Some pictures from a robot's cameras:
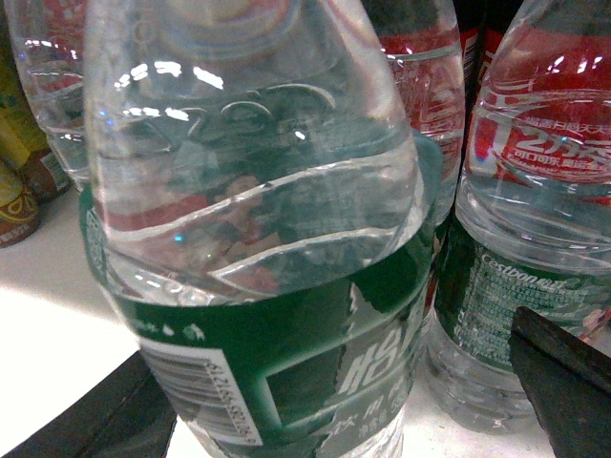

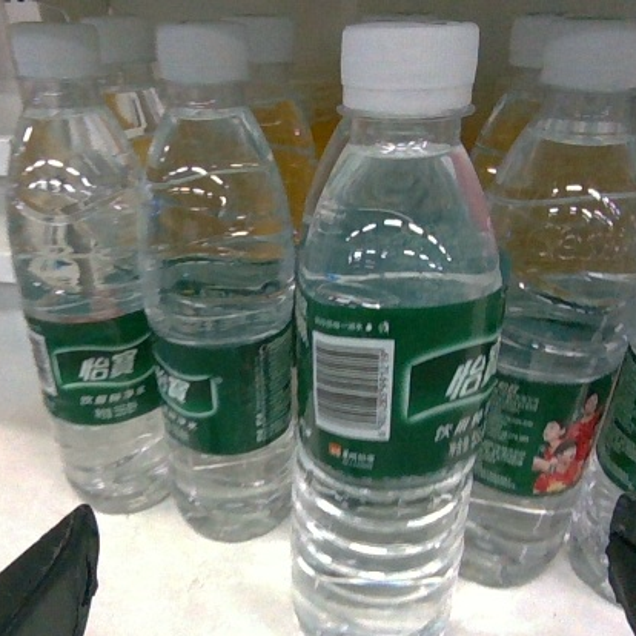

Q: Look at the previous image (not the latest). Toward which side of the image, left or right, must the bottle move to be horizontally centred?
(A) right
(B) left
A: B
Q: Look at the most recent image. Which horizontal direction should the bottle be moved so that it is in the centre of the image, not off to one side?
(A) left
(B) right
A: B
